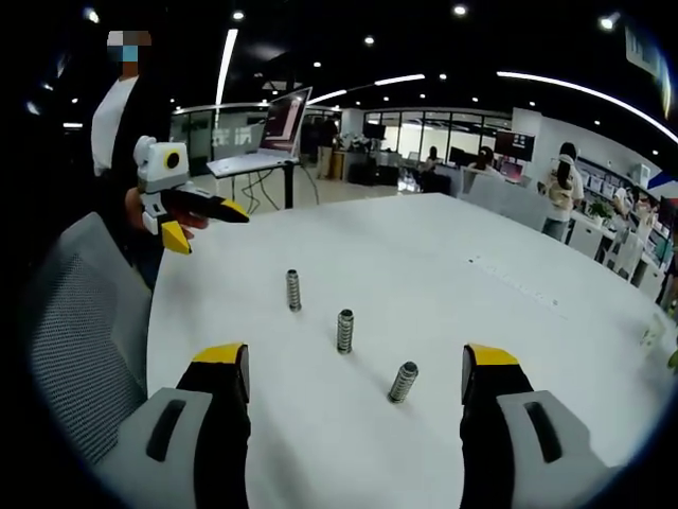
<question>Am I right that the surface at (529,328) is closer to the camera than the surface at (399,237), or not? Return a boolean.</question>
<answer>True</answer>
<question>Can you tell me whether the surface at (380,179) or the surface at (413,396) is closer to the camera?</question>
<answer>Going with the surface at (413,396).</answer>
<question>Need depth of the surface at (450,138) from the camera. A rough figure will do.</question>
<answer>Approximately 443 centimetres.</answer>
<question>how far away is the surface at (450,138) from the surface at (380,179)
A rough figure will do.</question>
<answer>approx 203 centimetres</answer>
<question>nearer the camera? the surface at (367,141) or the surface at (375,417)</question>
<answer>Closer: the surface at (375,417)</answer>
